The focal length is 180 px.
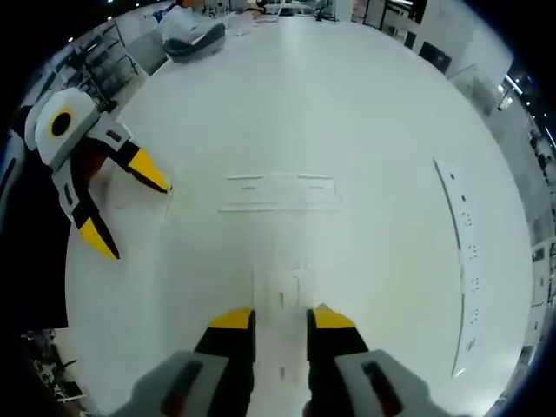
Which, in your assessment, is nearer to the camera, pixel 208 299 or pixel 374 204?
pixel 208 299

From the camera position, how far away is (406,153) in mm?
171

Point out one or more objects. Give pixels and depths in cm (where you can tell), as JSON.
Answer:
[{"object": "dark bag", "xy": [193, 37]}, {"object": "tabletop", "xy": [373, 130], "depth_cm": 18.1}, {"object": "socket holder cover", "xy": [281, 295], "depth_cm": 12.5}]

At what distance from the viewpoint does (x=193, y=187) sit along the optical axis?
15.5 centimetres

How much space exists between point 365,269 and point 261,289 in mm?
82

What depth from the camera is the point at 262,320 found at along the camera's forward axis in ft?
0.391

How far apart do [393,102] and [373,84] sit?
5.5 centimetres

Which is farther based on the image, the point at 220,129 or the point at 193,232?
the point at 220,129

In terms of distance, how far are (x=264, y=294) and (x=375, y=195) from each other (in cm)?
12.8

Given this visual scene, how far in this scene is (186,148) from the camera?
17.2 centimetres

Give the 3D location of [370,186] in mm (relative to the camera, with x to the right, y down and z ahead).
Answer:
(85, -31, 155)

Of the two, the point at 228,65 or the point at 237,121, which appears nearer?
the point at 237,121

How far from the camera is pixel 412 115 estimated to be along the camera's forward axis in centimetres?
20.0

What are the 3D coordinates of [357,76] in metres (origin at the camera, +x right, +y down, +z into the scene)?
(0.140, -0.259, 0.233)

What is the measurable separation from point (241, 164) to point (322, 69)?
0.251 meters

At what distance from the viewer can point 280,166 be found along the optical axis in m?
0.161

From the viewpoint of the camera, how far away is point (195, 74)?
24.3 centimetres

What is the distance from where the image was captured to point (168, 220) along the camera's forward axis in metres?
0.145
